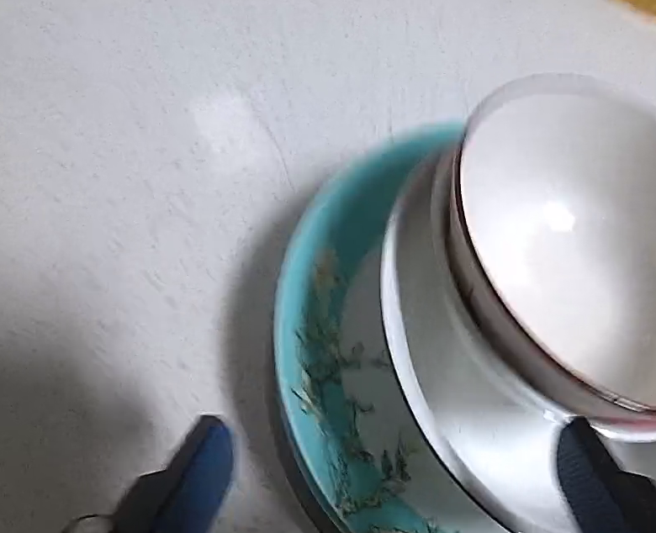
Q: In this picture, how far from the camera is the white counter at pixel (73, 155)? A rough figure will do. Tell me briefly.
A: Close to 19 centimeters.
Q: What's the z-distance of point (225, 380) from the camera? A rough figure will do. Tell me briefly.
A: Around 16 centimeters.
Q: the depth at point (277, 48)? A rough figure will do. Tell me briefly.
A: Estimated at 24 centimeters.
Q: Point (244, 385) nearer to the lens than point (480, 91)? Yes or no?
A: Yes
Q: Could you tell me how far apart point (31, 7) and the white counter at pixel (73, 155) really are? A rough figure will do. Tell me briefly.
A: roughly 14 centimeters
